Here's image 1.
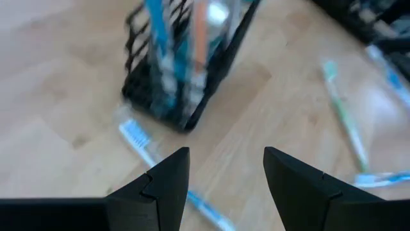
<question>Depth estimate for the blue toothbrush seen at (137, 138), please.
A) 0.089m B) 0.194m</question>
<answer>B</answer>
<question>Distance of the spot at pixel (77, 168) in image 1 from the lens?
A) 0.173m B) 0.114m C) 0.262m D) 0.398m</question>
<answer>A</answer>
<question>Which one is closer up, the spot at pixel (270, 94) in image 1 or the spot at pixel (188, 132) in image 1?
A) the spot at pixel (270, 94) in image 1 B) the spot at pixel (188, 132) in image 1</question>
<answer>B</answer>
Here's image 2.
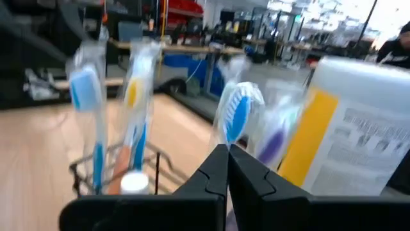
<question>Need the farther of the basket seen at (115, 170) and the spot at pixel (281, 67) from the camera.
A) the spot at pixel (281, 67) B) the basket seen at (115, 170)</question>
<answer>A</answer>
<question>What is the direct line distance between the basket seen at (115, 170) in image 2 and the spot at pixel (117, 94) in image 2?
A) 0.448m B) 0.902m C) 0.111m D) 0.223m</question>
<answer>A</answer>
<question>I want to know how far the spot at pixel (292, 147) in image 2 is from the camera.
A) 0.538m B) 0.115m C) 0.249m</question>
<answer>C</answer>
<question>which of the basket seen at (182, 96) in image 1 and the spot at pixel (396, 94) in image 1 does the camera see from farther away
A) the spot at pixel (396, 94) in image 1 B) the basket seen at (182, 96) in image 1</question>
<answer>A</answer>
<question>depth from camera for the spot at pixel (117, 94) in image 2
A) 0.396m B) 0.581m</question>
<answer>B</answer>
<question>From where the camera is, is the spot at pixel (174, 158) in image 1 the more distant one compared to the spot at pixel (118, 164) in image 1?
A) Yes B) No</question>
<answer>B</answer>
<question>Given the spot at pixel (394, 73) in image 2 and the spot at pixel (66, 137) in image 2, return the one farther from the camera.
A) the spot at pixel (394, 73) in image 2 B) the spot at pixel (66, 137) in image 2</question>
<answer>B</answer>
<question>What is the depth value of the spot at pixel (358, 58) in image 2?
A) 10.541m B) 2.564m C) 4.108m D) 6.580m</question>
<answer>B</answer>
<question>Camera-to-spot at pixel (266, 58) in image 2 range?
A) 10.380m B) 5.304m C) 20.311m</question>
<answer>B</answer>
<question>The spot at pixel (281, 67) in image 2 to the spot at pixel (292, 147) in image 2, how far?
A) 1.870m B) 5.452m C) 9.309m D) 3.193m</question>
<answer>B</answer>
